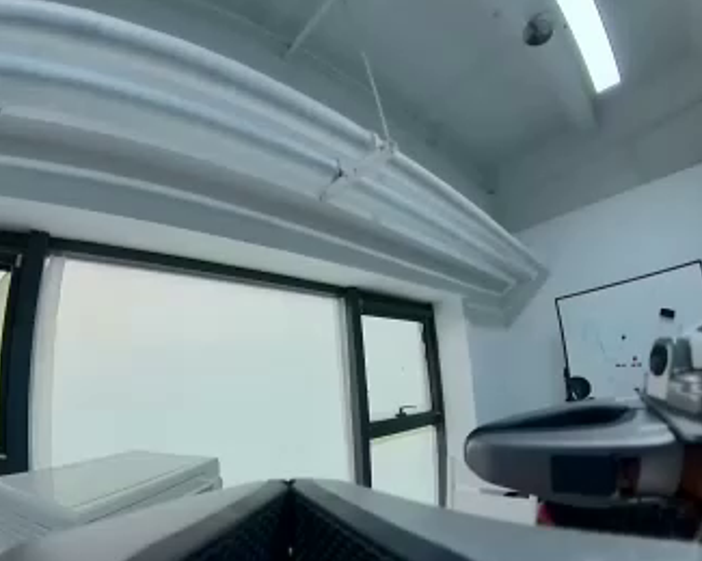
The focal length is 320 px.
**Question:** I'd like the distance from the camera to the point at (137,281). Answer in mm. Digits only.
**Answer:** 1171

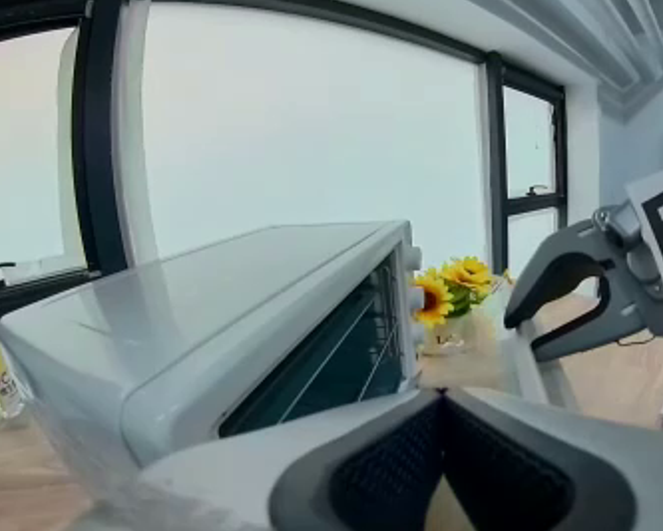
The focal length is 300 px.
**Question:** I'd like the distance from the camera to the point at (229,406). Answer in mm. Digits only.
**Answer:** 115

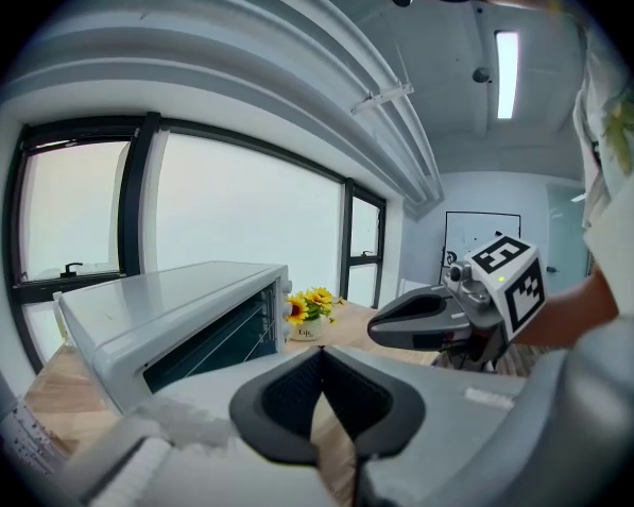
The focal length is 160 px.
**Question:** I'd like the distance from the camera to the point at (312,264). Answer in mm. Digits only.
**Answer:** 1386

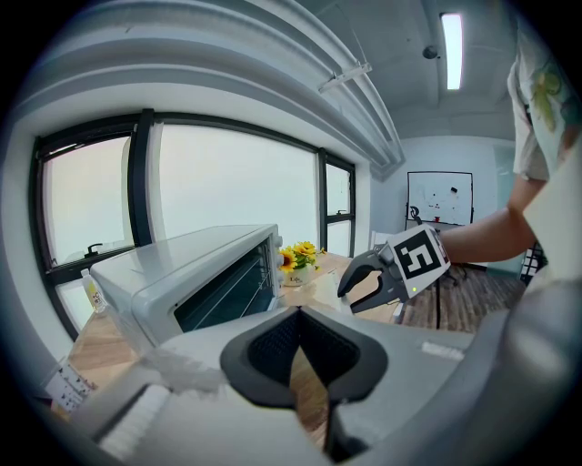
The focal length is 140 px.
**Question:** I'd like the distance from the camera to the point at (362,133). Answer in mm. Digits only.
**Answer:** 1308

